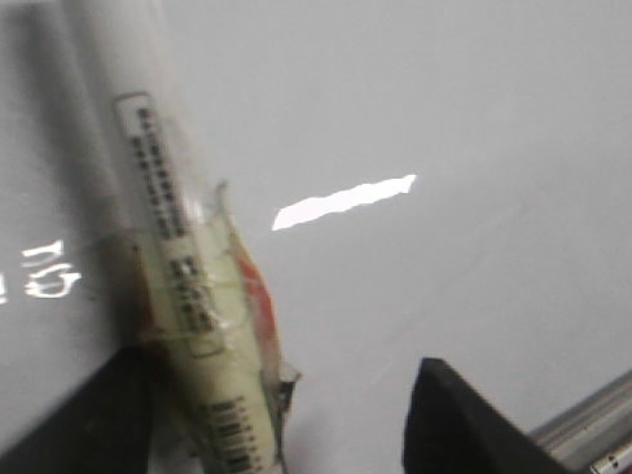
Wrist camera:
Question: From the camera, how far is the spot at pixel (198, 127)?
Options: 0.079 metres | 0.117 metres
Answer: 0.117 metres

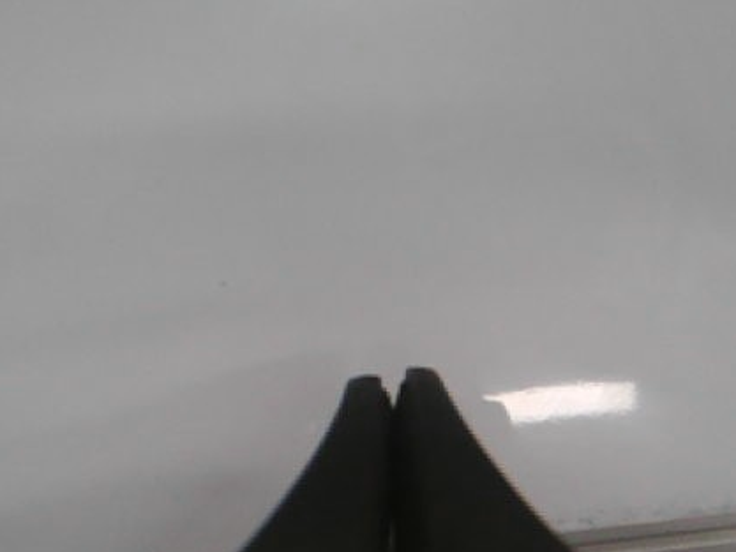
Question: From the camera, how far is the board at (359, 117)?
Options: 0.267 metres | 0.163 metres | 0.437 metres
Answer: 0.163 metres

